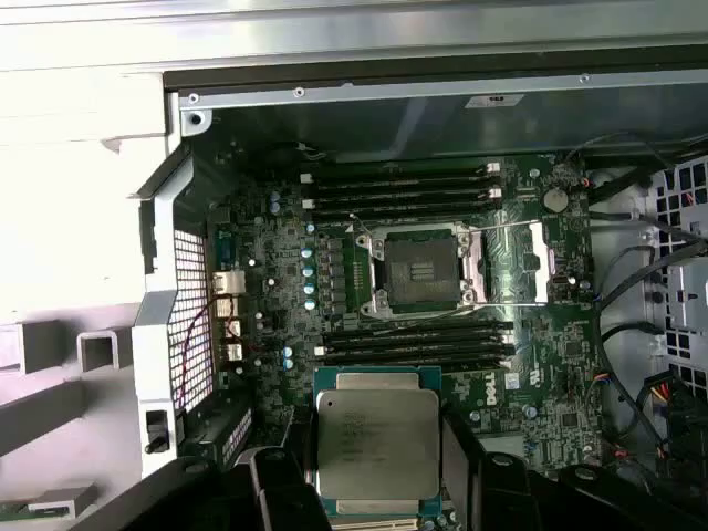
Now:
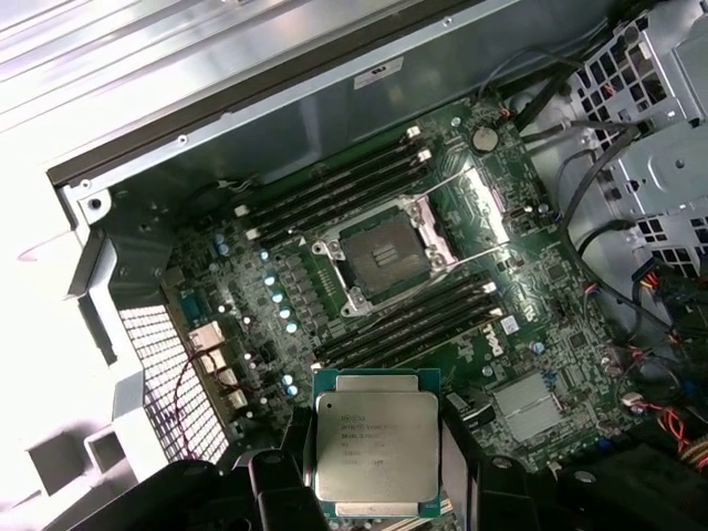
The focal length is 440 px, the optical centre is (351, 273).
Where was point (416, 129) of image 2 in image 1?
[497, 166]
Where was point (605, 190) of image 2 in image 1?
[647, 291]
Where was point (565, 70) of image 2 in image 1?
[655, 165]
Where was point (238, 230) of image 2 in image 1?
[294, 195]
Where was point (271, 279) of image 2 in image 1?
[308, 252]
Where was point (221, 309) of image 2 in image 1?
[251, 262]
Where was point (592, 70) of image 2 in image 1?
[680, 174]
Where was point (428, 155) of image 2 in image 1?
[498, 194]
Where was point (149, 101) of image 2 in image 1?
[257, 44]
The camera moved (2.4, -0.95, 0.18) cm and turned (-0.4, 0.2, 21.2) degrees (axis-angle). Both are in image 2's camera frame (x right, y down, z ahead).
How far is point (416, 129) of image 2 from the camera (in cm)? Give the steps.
Same point in image 1: (497, 166)
Lens distortion: small
With the camera's turn undone = (497, 166) rotated by (0.4, -0.2, -21.2) degrees = (446, 118)
Disparity in x = 446 - 416 = 30 px
Pixels from centre = 446 - 351 = 95 px
Depth = (focal length × move right - pixels from centre × move ahead) / disparity = (440 × 2.4 - 95 × 0.18) / 30 = (1056 - 17.1) / 30 = 1038.9 / 30 = 34.6 cm
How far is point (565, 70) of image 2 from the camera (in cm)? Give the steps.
Same point in image 1: (655, 165)
Lens distortion: small
With the camera's turn undone = (655, 165) rotated by (0.4, -0.2, -21.2) degrees = (593, 60)
Disparity in x = 593 - 565 = 28 px
Pixels from centre = 593 - 351 = 242 px
Depth = (focal length × move right - pixels from centre × move ahead) / disparity = (440 × 2.4 - 242 × 0.18) / 28 = (1056 - 43.56) / 28 = 1012.44 / 28 = 36.2 cm
